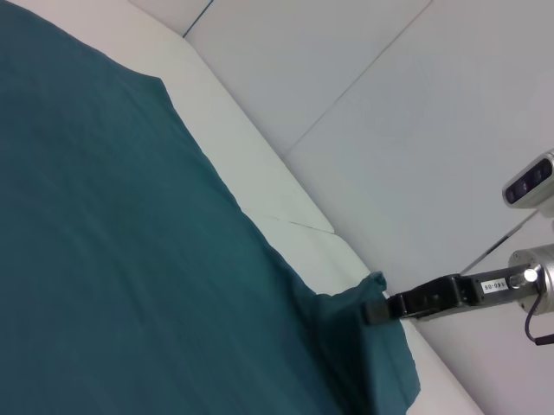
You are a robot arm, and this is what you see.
Give a pixel on the table, and its distance along the optical axis in m. Answer: (x=229, y=147), 0.799 m
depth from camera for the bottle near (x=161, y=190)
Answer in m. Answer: Not in frame
